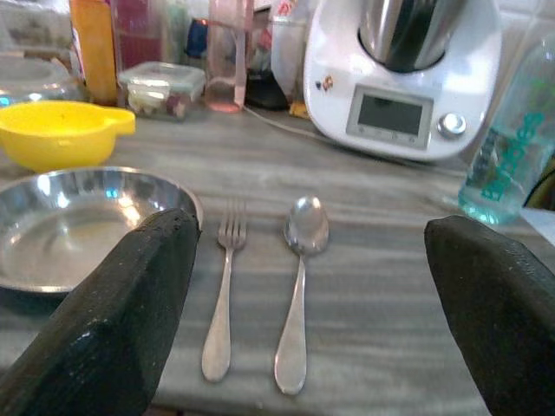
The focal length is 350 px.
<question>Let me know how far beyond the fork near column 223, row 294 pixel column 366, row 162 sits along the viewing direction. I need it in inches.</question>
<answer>11.2</answer>
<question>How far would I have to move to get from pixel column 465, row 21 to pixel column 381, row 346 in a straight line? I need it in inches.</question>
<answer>22.9</answer>
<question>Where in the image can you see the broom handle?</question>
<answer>Can't see any broom handle</answer>
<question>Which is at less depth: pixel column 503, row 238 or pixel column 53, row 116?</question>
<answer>pixel column 503, row 238</answer>
